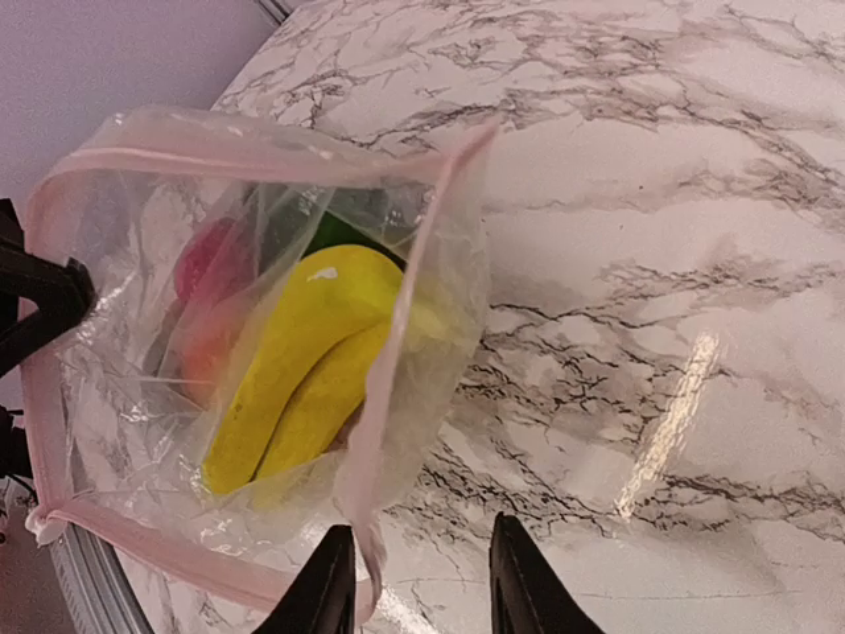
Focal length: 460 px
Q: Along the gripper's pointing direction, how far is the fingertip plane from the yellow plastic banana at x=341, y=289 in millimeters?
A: 92
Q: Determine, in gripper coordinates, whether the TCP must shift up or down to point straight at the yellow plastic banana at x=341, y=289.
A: up
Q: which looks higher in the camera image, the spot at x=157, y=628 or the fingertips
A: the fingertips
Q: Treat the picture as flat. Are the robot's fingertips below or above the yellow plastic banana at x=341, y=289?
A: below
